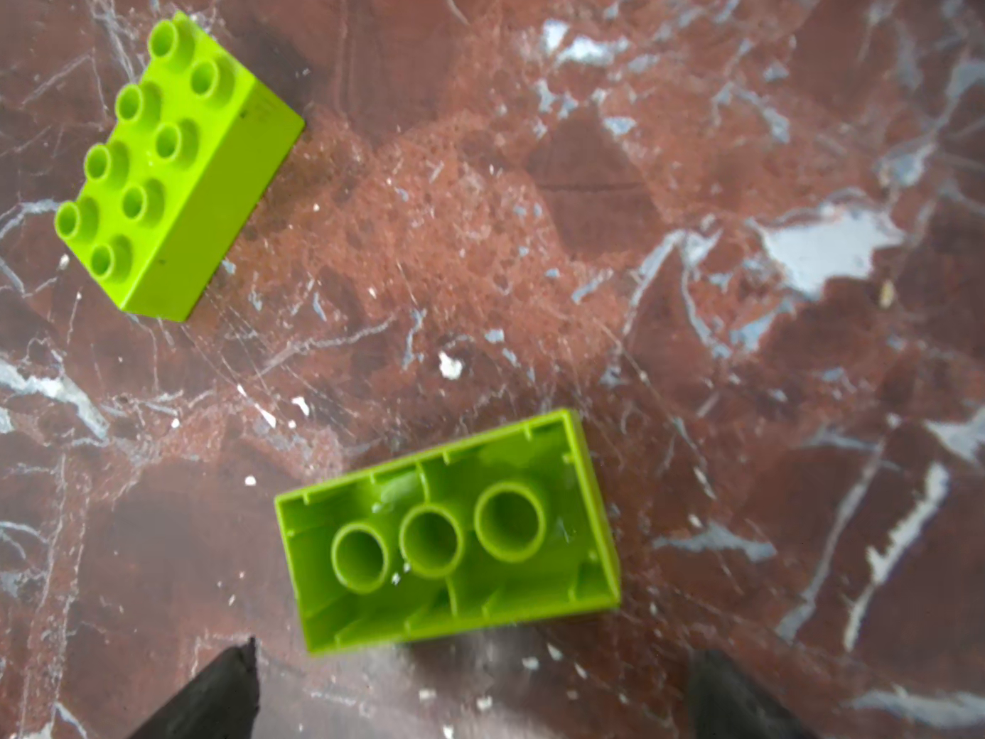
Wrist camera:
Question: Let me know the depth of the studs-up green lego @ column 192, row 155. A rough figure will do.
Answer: 4in, roughly.

